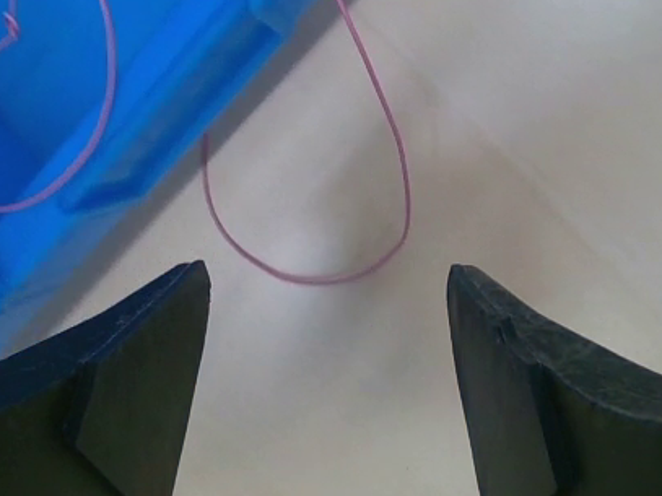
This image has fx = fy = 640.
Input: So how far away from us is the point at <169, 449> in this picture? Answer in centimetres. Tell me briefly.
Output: About 12.4 centimeters.
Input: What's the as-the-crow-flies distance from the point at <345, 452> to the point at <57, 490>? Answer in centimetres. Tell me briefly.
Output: My estimate is 15.3 centimeters.
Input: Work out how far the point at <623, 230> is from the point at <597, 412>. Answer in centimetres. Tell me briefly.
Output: approx 13.6 centimeters
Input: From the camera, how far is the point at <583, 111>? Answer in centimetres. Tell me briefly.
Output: The point at <583, 111> sits about 18.0 centimeters away.
